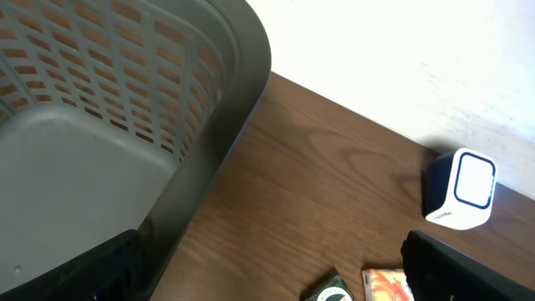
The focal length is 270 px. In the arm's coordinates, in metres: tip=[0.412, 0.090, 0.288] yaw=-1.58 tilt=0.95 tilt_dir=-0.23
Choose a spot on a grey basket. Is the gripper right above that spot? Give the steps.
Grey basket: pixel (135, 75)
Going straight down, the gripper lands at: (201, 274)
Error right in the image ≈ -0.095 m
Error up in the image ≈ 0.168 m
Image right, in the arm's axes = (cos(yaw), sin(yaw)) = (cos(-1.58), sin(-1.58)) = (-0.009, -1.000)
Image up, in the arm's axes = (-sin(yaw), cos(yaw)) = (1.000, -0.009)
Move = error right × image right + error up × image up = -0.095 × (-0.009, -1.000) + 0.168 × (1.000, -0.009) = (0.169, 0.093) m
New position = tip + move = (0.412, 0.090) + (0.169, 0.093) = (0.581, 0.183) m
Distance to move = √(0.169² + 0.093²) = 0.193 m
Lined up (within 0.02 m)? 0.193 ≥ 0.02, so no
